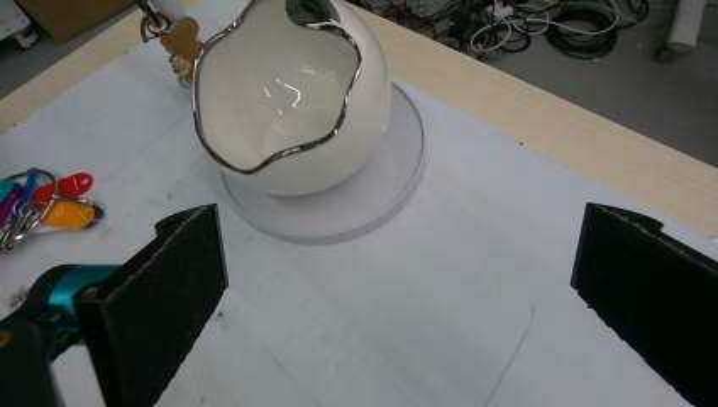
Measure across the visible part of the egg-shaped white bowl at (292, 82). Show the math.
Actual size ≈ 13.4 cm
Edges: (193, 97), (390, 97)
Apparent size = 390 - 193 = 197 px
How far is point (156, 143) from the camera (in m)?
0.330
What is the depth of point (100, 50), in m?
0.433
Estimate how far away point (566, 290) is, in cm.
23.9
